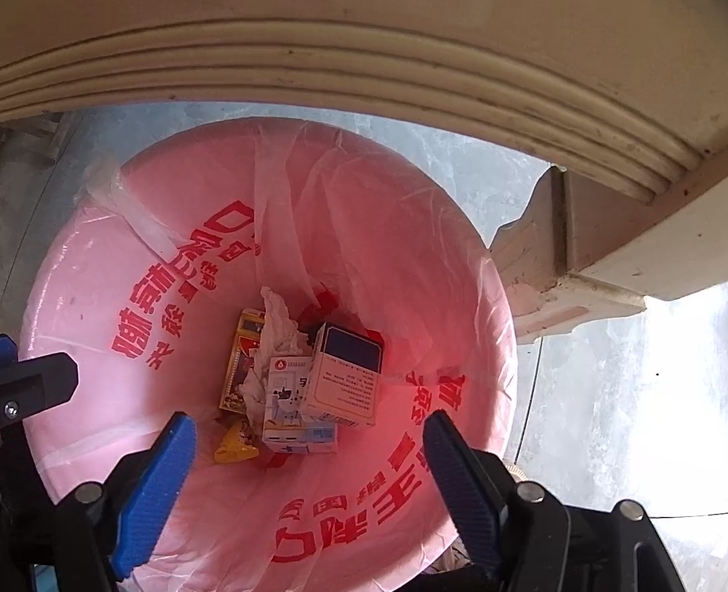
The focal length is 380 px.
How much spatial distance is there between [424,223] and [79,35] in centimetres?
16.2

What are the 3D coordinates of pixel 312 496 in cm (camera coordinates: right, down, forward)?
(-3.4, 14.6, 24.9)

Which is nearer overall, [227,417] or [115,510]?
[115,510]

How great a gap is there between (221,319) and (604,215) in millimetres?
313

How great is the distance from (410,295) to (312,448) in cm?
17.0

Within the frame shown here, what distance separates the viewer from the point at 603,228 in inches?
4.99

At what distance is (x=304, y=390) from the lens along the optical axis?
325 millimetres

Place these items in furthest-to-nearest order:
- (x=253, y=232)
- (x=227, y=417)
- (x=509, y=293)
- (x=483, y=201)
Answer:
1. (x=483, y=201)
2. (x=227, y=417)
3. (x=253, y=232)
4. (x=509, y=293)

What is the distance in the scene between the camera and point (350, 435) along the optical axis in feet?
1.035

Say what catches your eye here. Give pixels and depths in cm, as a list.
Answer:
- carved leg [555, 259]: 16.5 cm
- yellow wrapper [236, 445]: 31.0 cm
- crumpled tissue [279, 327]: 35.7 cm
- cream bench [314, 11]: 6.3 cm
- blue-and-white carton [345, 377]: 32.4 cm
- pink plastic bag [376, 247]: 23.7 cm

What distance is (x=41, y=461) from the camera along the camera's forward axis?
130 mm

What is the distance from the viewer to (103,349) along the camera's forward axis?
203mm

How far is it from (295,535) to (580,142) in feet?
0.770

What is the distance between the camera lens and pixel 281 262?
306 millimetres

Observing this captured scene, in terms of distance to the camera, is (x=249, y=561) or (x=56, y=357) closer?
(x=56, y=357)

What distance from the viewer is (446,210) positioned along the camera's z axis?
172 mm

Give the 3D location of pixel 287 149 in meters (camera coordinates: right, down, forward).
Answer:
(-0.038, -0.076, 0.186)

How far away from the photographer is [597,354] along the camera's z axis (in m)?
0.447
